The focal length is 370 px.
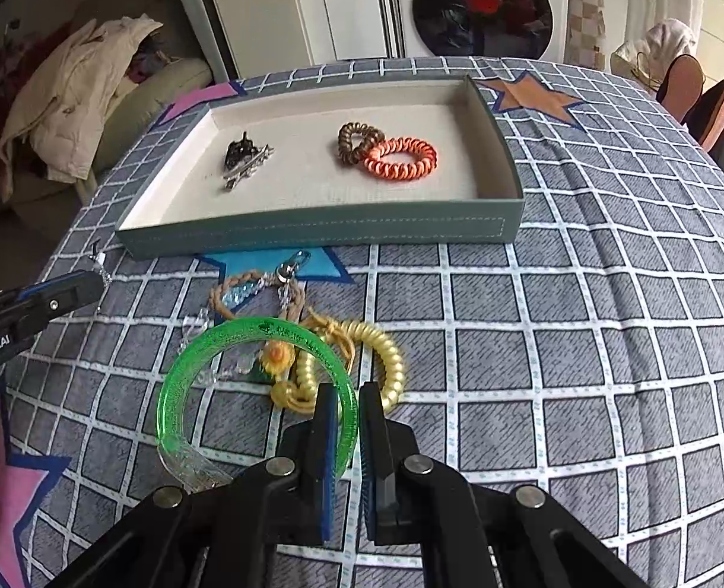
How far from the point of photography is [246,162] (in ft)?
1.009

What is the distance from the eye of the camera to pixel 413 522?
2.51 inches

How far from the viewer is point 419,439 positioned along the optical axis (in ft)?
0.524

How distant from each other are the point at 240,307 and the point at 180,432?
10.8 centimetres

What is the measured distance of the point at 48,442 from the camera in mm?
173

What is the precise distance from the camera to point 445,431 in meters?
0.161

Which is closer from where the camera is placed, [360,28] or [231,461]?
[231,461]

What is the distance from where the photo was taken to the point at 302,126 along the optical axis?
13.64 inches

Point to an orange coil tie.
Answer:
[402,158]

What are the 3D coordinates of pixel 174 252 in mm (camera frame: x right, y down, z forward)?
(-144, -33, 253)

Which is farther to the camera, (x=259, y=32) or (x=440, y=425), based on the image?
(x=259, y=32)

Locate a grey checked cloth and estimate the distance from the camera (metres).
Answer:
(622, 343), 0.171 metres

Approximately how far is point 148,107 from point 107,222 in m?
0.720

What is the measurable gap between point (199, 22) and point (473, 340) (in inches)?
50.15

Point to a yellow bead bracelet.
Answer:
(390, 367)

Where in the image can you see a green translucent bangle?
(212, 367)

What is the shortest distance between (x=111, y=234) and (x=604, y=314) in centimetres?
42.2

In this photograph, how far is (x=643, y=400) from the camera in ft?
0.485

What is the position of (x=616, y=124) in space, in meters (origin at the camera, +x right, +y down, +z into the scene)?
(0.292, -0.194, 0.308)

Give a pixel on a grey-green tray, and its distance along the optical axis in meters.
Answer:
[331,234], 0.230 meters

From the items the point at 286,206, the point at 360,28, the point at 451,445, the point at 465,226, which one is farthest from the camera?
the point at 360,28

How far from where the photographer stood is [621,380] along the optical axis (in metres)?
0.158
